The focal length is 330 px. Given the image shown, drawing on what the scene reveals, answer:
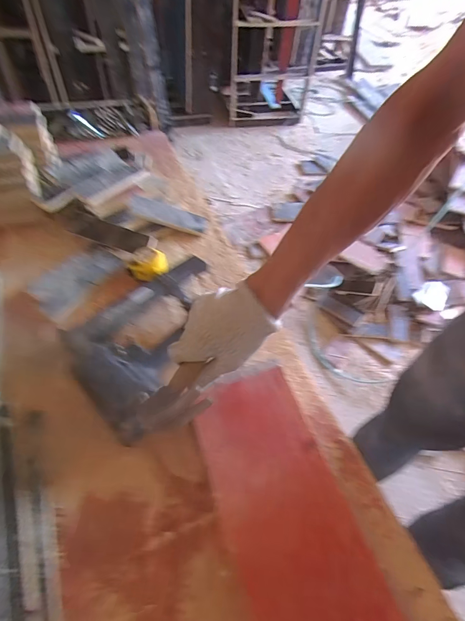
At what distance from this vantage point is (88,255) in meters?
0.68

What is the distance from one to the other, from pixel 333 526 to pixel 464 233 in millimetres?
1808

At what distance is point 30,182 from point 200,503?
67.4 centimetres

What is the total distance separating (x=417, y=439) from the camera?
669 millimetres

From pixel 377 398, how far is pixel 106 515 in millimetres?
1069

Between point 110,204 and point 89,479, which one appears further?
point 110,204

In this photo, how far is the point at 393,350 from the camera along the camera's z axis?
136.8 cm

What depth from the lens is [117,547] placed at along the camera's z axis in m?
0.42

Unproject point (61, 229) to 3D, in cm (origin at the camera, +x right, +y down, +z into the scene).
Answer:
(-36.3, -17.2, 71.0)

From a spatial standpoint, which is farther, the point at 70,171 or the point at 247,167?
the point at 247,167

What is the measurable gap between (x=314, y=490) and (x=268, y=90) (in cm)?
268.2

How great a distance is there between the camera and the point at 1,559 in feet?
1.25

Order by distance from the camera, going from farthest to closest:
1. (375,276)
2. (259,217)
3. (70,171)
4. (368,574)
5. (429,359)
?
(259,217)
(375,276)
(70,171)
(429,359)
(368,574)

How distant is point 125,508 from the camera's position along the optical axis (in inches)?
17.45

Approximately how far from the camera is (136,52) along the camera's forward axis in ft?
4.83

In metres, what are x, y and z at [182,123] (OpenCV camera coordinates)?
(-0.314, -1.165, 2.091)

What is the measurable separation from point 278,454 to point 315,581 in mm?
136

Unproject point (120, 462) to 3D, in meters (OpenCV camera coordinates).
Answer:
(-0.158, 0.216, 0.475)

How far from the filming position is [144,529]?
434mm

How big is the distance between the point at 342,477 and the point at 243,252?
126.4 centimetres

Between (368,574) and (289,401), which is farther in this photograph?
(289,401)

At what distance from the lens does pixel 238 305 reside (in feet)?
1.23

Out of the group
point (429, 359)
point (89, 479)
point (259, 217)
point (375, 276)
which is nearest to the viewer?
point (89, 479)
